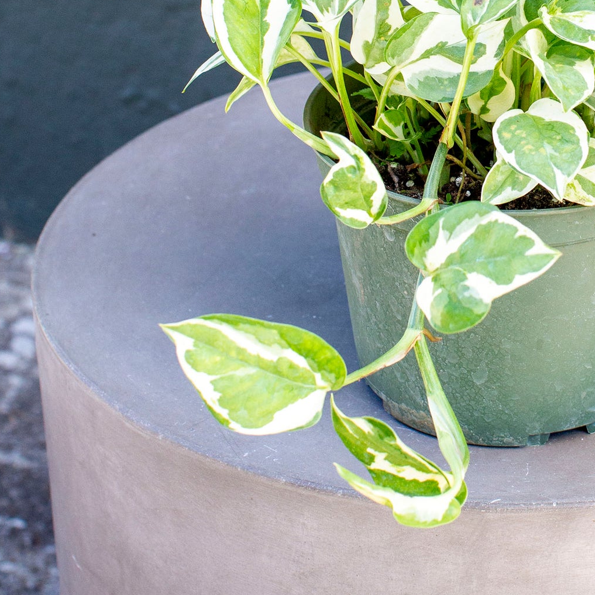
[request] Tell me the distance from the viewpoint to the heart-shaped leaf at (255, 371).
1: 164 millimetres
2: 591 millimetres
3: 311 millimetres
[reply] 2
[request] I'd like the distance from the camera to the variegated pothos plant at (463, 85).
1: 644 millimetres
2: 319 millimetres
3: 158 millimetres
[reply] 1
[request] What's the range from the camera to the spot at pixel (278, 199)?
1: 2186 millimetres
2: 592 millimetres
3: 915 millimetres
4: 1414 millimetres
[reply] 3
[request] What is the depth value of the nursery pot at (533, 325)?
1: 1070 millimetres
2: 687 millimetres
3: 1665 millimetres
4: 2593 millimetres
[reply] 2
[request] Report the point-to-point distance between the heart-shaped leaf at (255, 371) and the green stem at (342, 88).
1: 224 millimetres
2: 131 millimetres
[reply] 2
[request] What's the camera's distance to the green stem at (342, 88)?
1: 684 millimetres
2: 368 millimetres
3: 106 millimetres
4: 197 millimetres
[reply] 1
